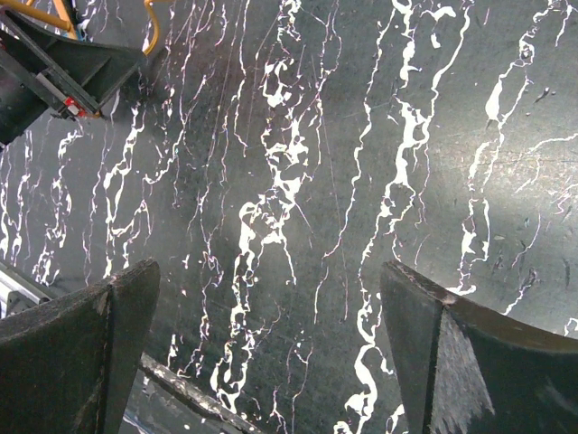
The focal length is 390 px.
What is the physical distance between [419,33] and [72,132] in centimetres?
44.6

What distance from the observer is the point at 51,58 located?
0.337 metres

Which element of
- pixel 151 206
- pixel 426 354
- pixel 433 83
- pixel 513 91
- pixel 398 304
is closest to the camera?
pixel 426 354

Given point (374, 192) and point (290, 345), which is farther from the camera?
point (290, 345)

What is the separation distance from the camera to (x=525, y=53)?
26.5 centimetres

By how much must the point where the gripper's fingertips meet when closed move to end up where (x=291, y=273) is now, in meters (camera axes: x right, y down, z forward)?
(0.010, 0.033, 0.211)

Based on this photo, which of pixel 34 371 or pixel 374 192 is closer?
pixel 34 371

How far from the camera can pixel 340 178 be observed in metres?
0.334

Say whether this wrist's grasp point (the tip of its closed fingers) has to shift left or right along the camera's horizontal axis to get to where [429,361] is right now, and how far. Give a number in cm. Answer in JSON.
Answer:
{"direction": "right", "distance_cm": 4.4}

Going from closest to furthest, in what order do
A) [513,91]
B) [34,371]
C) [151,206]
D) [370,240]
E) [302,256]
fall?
[34,371] < [513,91] < [370,240] < [302,256] < [151,206]

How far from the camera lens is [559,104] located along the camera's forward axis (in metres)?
0.256

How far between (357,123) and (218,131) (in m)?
0.147

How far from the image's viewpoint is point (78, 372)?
0.293ft

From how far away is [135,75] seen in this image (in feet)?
1.491

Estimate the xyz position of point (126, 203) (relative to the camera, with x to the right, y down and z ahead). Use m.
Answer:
(-0.195, -0.016, 0.469)

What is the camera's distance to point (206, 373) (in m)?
0.417

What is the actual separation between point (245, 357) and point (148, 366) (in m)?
0.150

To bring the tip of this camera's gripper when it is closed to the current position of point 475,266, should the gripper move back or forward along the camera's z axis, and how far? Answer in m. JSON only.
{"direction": "forward", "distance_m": 0.135}

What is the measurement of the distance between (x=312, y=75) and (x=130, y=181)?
0.840 feet

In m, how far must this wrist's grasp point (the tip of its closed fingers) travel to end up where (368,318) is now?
0.202

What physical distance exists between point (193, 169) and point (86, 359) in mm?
336

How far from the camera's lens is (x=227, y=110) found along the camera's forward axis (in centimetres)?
39.0

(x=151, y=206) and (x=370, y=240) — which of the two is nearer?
(x=370, y=240)

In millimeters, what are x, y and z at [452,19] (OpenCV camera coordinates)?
(120, -145, 286)

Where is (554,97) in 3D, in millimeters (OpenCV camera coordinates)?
(175, -79, 257)

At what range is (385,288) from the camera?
0.463 ft

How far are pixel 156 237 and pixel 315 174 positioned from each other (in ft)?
0.690
